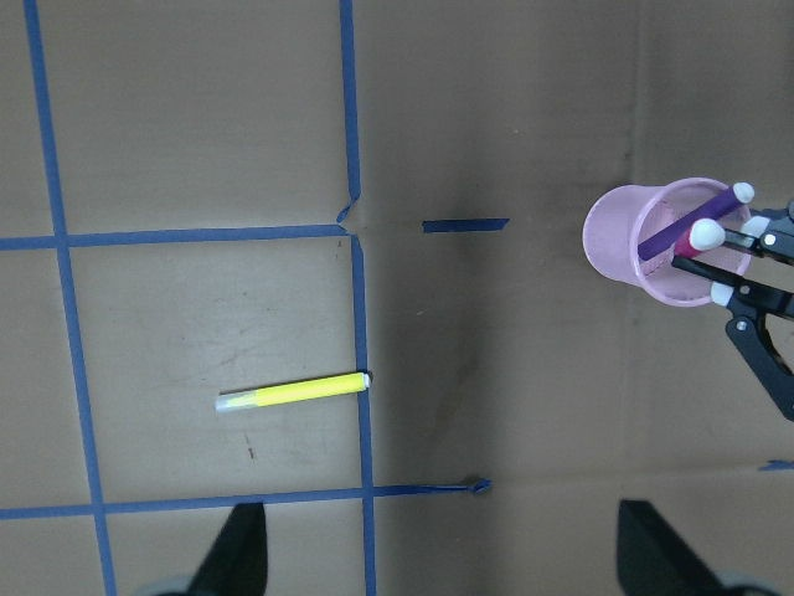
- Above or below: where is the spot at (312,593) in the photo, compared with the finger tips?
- In the photo, the spot at (312,593) is below the finger tips.
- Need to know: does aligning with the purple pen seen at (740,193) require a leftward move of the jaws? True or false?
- false
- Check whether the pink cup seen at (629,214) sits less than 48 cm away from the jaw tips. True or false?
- true
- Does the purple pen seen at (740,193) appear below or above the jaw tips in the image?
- In the image, the purple pen seen at (740,193) is above the jaw tips.
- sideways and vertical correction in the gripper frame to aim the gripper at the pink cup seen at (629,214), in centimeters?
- Shift 15.4 cm right and 9.3 cm up.
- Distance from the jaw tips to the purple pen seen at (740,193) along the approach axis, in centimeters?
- Looks like 22.9 cm.
